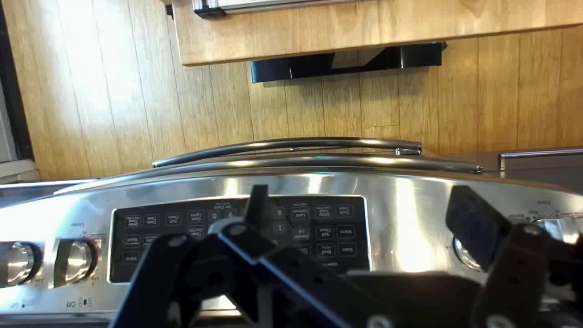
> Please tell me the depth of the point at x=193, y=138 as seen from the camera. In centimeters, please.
131.5 cm
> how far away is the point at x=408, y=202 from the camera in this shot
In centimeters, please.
36.2 cm
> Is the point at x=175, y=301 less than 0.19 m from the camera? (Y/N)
Y
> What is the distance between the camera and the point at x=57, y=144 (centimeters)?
137.9 cm
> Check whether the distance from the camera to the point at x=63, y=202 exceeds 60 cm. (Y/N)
N
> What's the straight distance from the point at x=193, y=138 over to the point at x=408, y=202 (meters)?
1.094 m
